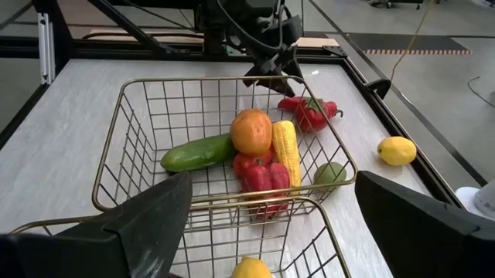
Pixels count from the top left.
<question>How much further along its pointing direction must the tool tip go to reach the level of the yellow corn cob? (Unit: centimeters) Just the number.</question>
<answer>26.8</answer>
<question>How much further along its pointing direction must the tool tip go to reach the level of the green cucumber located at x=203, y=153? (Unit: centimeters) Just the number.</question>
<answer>26.2</answer>
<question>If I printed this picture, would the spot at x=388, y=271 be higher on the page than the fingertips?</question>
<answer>no</answer>
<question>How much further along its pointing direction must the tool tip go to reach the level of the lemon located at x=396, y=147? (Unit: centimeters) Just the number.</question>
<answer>31.4</answer>
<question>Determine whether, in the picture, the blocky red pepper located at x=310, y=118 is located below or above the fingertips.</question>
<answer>above</answer>
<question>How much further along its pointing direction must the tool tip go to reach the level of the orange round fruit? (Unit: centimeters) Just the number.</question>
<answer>25.6</answer>
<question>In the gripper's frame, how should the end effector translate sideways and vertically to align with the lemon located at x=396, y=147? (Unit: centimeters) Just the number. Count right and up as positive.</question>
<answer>[24.5, -11.0]</answer>
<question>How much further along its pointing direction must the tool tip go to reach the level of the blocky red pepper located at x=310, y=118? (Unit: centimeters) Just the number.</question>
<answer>35.9</answer>
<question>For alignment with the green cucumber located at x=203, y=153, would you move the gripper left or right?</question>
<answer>left</answer>
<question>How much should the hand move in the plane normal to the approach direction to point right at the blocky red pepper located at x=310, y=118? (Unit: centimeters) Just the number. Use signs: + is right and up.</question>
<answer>[10.0, -7.1]</answer>
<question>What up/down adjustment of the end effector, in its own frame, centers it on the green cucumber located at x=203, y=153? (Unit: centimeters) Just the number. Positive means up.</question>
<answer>-10.0</answer>
